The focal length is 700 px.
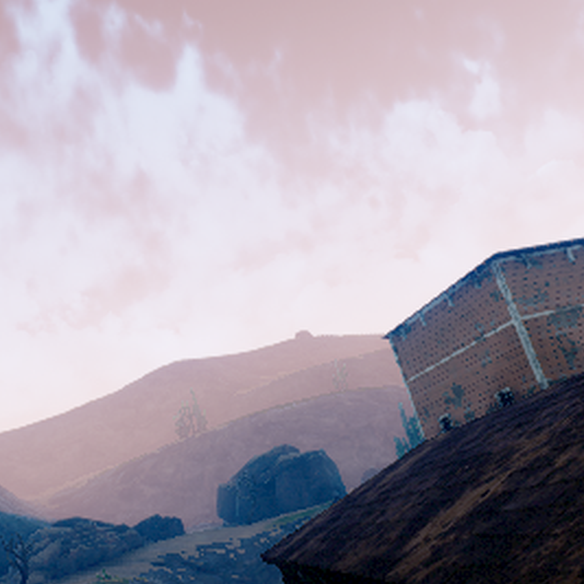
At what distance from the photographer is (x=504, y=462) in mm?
4536

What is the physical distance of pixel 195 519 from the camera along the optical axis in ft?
250

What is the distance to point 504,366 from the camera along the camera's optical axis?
932 inches

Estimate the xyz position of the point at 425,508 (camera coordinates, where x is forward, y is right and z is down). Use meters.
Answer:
(4.95, 0.91, 1.50)

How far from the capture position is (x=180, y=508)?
259 ft

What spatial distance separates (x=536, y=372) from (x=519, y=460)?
1907 centimetres

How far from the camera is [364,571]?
4408 mm

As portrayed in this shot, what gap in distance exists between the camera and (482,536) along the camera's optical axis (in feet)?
10.9

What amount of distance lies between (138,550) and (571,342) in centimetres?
3497

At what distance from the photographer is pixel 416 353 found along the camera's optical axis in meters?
28.6

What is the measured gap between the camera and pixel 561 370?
73.8ft

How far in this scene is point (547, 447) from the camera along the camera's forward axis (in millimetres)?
4088

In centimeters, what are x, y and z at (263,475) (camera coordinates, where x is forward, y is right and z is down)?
(5796, -249, 1514)

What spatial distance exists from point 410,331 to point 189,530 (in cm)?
4752

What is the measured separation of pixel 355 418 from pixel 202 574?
39.5 meters

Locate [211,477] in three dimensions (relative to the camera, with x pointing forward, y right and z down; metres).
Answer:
(79.60, -9.39, 21.13)

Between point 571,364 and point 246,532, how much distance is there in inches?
1251

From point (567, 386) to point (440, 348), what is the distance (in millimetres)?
21709
